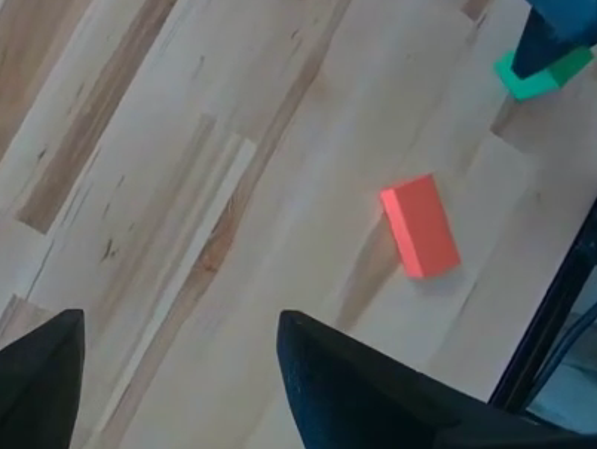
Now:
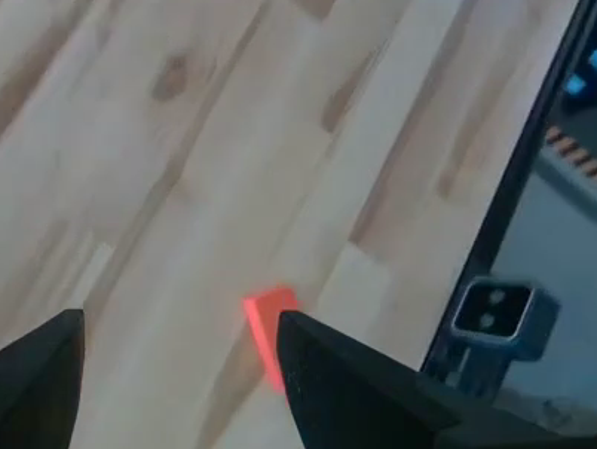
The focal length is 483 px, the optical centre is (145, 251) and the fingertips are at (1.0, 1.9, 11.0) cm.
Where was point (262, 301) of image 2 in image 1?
[400, 190]
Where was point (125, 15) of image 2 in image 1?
out of view
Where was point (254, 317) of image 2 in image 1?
[393, 207]
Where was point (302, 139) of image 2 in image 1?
[443, 26]
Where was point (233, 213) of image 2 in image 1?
[372, 106]
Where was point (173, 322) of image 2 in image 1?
[313, 214]
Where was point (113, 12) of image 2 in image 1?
out of view
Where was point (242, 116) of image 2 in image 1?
[381, 7]
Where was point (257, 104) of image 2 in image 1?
out of view
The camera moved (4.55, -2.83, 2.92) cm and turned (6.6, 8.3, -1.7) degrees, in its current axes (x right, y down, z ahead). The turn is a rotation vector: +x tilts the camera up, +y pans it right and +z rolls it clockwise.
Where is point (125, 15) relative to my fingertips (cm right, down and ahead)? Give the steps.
Match in image 1: out of view, so can't triangulate
Depth by eye ≈ 29.5 cm
Right of the camera = (x − centre x) × depth ÷ focal length = (125 − 145) × 29.5 ÷ 483 = -1.2 cm
Down from the camera = (y − centre y) × depth ÷ focal length = (15 − 251) × 29.5 ÷ 483 = -14.4 cm
Offset = (right, down, depth) − fingertips = (-1.2, -14.4, 29.5) − (1.0, 1.9, 11.0) = (-2.2, -16.3, 18.5) cm
Between the fingers? no
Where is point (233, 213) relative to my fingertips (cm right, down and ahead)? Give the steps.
Match in image 1: (372, 106)
Lens distortion: small
Without the rotation = (372, 106) rotated by (-6.6, -8.3, 1.7) degrees = (290, 176)
Disparity in x = 290 − 233 = 57 px
Pixels from centre = 290 − 145 = 145 px
Depth = (focal length × move right − pixels from centre × move ahead) ÷ disparity = (483 × 4.55 − 145 × 2.92) ÷ 57 = (2197.65 − 423.4) ÷ 57 = 1774.25 ÷ 57 = 31.1 cm
Right of the camera = (x − centre x) × depth ÷ focal length = (233 − 145) × 31.1 ÷ 483 = 5.7 cm
Down from the camera = (y − centre y) × depth ÷ focal length = (213 − 251) × 31.1 ÷ 483 = -2.4 cm
Offset = (right, down, depth) − fingertips = (5.7, -2.4, 31.1) − (1.0, 1.9, 11.0) = (4.7, -4.3, 20.1) cm
Between the fingers? no
